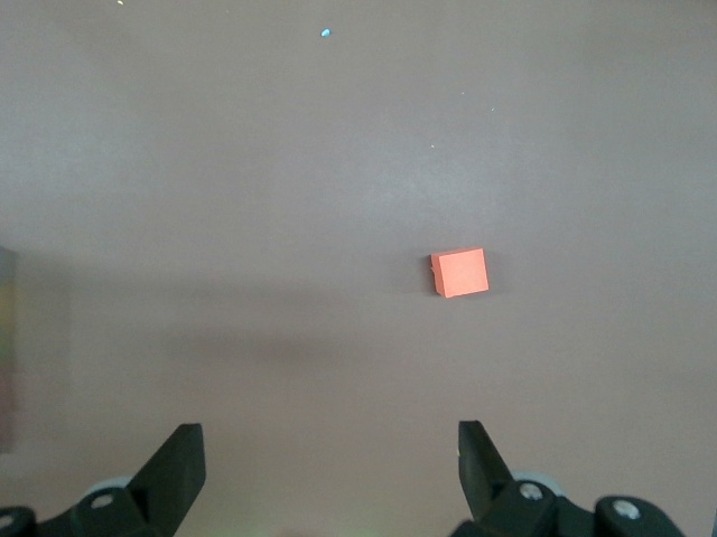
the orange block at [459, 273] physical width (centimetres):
8
